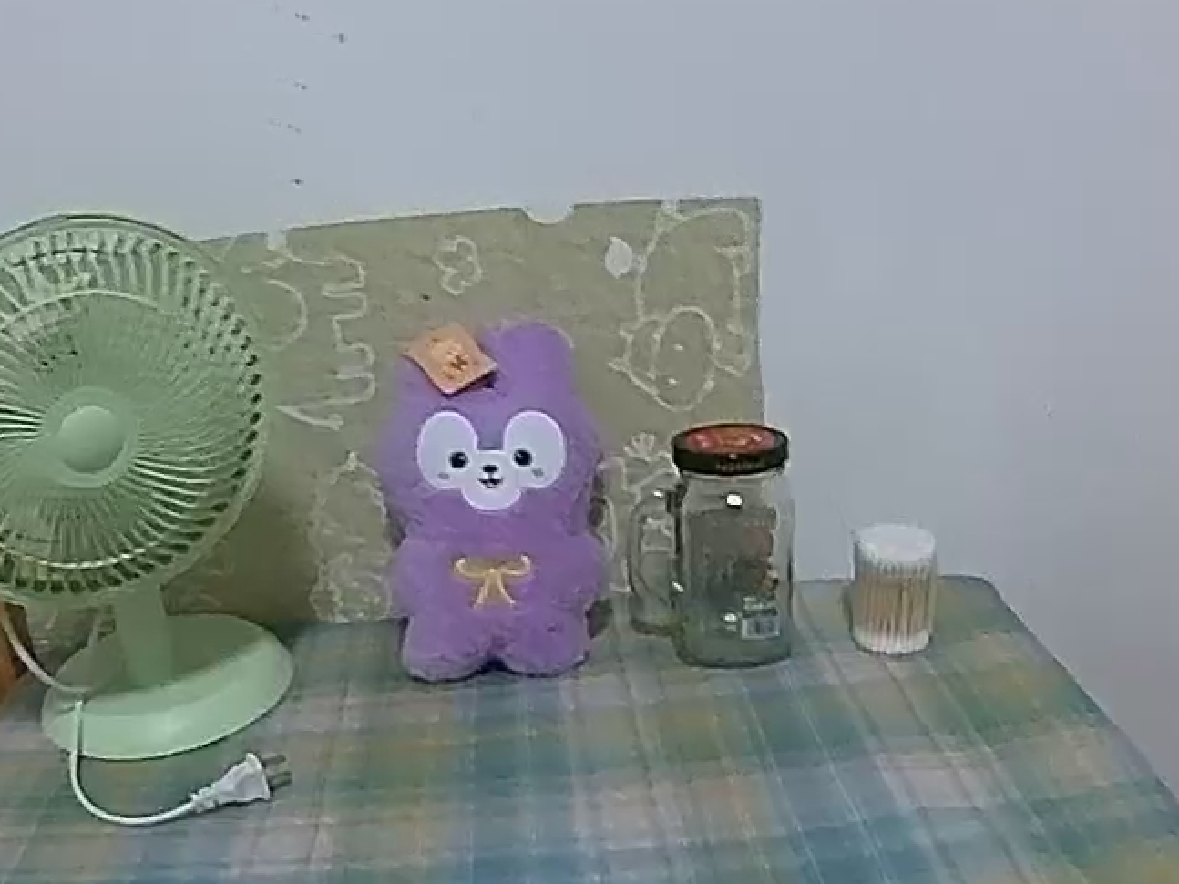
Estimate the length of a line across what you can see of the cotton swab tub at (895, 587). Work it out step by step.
Physical size ≈ 8.4 cm
Edge pixels: (886, 655), (895, 524)
Size in the image = sqrt((895 - 886)^2 + (655 - 524)^2) = 131 px
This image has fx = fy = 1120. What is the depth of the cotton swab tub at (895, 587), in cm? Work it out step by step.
Depth = focal length * physical size / size in the image = 1120 * 8.4 / 131 = 71.8 cm
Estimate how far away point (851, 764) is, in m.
0.588
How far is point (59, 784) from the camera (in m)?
0.623
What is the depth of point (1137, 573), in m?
0.817
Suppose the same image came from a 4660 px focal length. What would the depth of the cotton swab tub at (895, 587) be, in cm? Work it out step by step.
Depth = focal length * physical size / size in the image = 4660 * 8.4 / 131 = 298.8 cm
